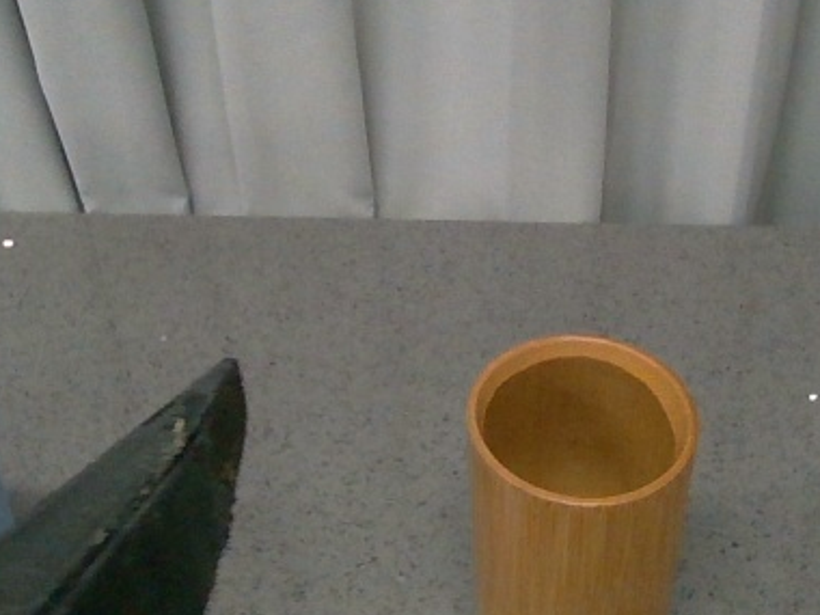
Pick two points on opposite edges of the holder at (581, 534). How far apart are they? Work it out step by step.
True size ≈ 7.5 cm
Edges: (473, 515), (685, 515)
Size in the image = 685 - 473 = 212 px
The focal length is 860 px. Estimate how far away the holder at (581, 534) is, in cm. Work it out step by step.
Distance = focal length · true size / size in the image = 860 · 7.5 / 212 = 30.4 cm
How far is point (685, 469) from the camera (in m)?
0.292
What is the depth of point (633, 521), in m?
0.284
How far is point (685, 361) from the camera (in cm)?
51.4
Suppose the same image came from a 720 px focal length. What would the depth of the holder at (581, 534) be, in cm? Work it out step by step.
Distance = focal length · true size / size in the image = 720 · 7.5 / 212 = 25.5 cm
